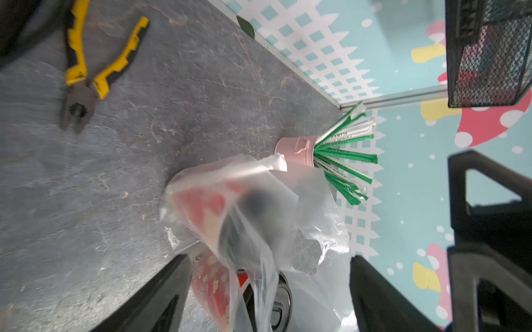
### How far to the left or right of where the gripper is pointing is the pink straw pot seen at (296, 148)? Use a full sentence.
To be in line with the pink straw pot seen at (296, 148), the fingertips should slide 6.9 centimetres right.

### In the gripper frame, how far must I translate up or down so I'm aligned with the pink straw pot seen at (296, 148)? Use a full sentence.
The up/down move of the end effector in its own frame that lines it up with the pink straw pot seen at (296, 148) is 8.3 centimetres down.

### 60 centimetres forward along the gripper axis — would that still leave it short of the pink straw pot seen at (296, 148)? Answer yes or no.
no

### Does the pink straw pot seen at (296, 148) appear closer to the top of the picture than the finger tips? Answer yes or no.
Yes.

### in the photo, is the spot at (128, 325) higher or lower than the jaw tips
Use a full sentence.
In the photo, the spot at (128, 325) appears lower than the jaw tips.

